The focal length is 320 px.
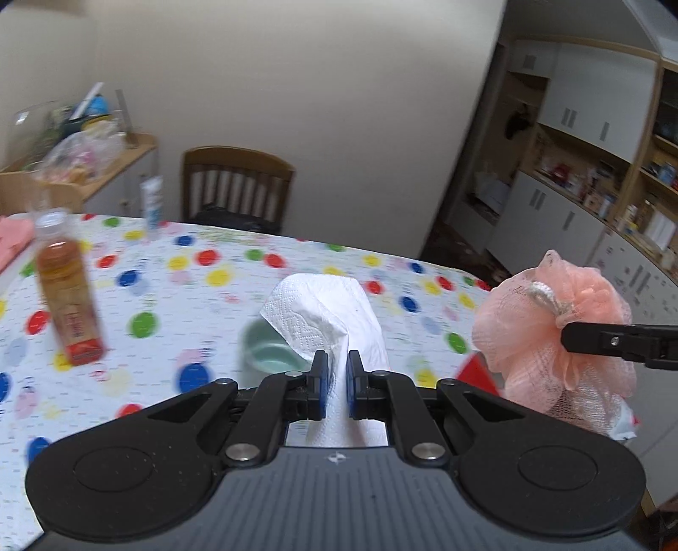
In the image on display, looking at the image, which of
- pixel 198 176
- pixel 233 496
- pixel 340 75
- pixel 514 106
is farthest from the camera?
pixel 514 106

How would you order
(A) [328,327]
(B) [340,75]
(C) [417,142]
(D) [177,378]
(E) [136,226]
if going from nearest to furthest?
1. (A) [328,327]
2. (D) [177,378]
3. (E) [136,226]
4. (B) [340,75]
5. (C) [417,142]

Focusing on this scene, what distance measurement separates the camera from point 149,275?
0.454 meters

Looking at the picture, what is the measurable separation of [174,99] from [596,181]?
8.993 ft

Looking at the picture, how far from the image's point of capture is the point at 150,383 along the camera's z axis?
30.8 centimetres

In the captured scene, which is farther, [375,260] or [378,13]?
[378,13]

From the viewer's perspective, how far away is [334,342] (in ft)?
0.532

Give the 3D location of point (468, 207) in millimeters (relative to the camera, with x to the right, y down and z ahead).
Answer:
(1310, -743, 2897)

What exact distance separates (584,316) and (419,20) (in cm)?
131.4

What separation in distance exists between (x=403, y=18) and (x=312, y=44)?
38.1 centimetres

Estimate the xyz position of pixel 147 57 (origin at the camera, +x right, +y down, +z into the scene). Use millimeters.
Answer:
(-696, -833, 791)

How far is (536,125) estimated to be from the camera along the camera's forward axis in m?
1.994

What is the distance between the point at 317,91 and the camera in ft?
3.403

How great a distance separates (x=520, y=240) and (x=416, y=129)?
156.4 cm

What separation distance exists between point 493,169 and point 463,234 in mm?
744

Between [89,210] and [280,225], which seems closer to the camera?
[89,210]

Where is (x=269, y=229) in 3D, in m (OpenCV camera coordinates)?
(-0.248, -0.201, 1.169)

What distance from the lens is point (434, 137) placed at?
122.4 centimetres

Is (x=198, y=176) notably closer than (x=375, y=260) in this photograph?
No

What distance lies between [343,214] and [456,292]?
80.7 cm

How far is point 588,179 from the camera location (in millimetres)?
1809

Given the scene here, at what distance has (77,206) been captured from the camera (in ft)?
1.756

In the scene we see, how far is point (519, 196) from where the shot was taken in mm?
2227
